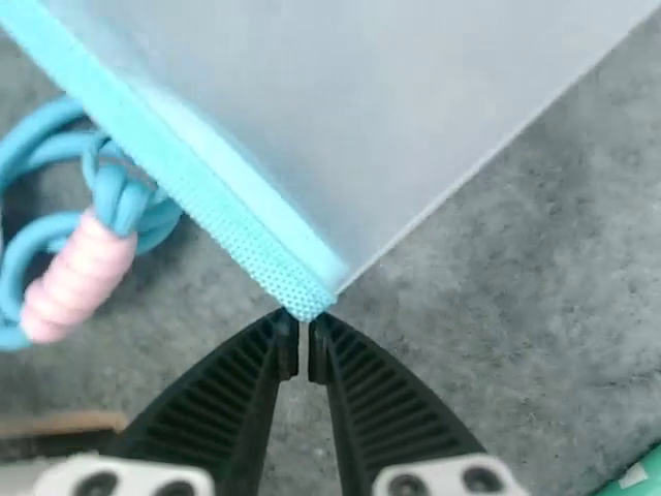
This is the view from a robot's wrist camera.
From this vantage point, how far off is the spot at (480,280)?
Around 15.4cm
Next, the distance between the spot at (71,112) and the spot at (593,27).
Around 14.7cm
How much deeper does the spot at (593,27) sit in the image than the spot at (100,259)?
Around 2.1cm
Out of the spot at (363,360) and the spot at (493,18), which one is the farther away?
The spot at (493,18)
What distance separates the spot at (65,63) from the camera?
Around 10.3cm
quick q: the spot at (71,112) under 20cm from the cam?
Yes
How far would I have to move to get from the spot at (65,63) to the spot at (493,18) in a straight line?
Around 11.0cm
